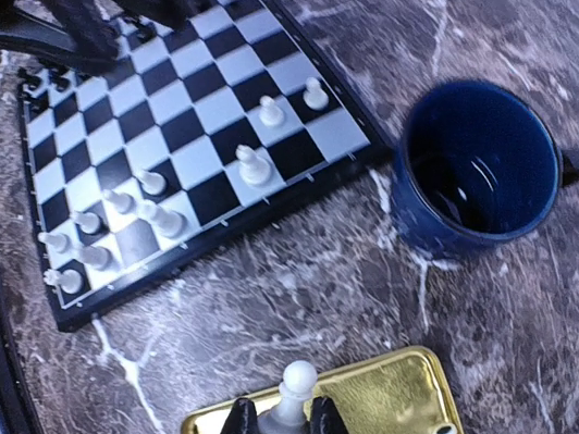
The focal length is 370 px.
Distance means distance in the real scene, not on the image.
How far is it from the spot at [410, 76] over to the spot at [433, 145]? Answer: About 8.2 centimetres
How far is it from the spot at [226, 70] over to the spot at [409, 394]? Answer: About 27.0 centimetres
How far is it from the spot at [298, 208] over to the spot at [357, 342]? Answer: About 9.8 centimetres
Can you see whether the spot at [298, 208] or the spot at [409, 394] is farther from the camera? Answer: The spot at [298, 208]
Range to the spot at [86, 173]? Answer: About 26.9 centimetres
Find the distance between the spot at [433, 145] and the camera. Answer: About 22.9 centimetres
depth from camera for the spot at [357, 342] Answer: About 22.7 centimetres
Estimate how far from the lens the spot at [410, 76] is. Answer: About 27.7 centimetres
